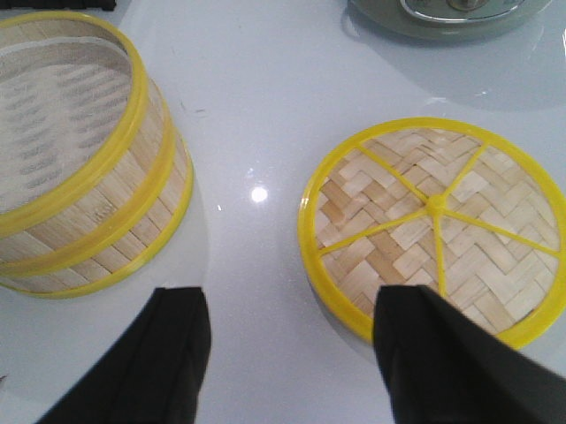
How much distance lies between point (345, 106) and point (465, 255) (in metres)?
0.206

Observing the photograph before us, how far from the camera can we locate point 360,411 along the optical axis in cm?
31.9

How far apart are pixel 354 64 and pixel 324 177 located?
0.166 meters

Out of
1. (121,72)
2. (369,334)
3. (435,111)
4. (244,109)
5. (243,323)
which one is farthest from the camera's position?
(244,109)

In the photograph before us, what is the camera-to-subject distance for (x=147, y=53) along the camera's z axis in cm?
53.8

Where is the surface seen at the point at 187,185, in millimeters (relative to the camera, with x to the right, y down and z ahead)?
(-88, -16, 414)

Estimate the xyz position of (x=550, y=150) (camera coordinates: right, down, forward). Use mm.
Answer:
(251, -48, 407)

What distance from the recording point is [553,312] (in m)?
0.317

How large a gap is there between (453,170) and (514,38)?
0.716 feet

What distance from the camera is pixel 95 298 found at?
38.6 cm

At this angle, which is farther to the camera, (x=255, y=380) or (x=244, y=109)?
(x=244, y=109)

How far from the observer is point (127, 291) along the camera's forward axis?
386 millimetres

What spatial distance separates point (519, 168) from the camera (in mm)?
375

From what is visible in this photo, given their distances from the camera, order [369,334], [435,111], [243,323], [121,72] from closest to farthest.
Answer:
[369,334], [243,323], [121,72], [435,111]

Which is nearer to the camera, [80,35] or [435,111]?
[80,35]

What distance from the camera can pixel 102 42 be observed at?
1.208ft

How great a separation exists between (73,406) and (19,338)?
369mm

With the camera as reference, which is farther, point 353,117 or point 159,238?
point 353,117

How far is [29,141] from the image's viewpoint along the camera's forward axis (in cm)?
37.1

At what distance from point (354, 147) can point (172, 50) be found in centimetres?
27.3

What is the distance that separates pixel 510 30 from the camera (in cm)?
48.5

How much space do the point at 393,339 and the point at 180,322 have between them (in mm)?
45

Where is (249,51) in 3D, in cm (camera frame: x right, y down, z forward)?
(-3.6, -17.8, 51.9)
